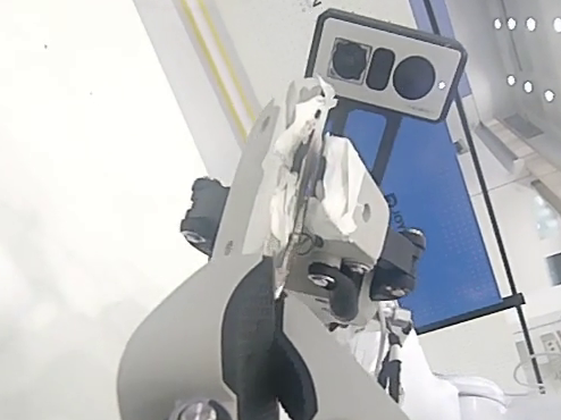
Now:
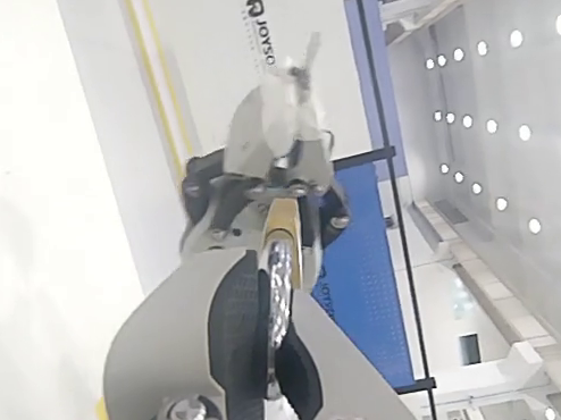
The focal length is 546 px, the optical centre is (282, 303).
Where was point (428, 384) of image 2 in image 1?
[518, 301]
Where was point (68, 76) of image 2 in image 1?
[124, 3]
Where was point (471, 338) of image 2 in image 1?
[559, 257]
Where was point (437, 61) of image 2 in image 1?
out of view
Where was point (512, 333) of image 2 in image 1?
out of view
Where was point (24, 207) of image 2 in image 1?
[105, 119]
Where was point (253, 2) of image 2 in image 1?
out of view
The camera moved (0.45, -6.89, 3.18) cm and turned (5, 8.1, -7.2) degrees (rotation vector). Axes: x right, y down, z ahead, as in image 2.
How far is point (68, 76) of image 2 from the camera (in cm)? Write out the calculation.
Match in image 1: (124, 3)
Lens distortion: too large to triangulate
Depth ≈ 56.9 cm
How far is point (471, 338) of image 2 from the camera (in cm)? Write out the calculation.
Match in image 1: (559, 257)
Lens distortion: small
Without the rotation = (559, 257) rotated by (-5, -8.1, 7.2) degrees = (468, 334)
Disparity in y = 334 - 338 = -4 px, too small to triangulate
Depth ≈ 733.0 cm
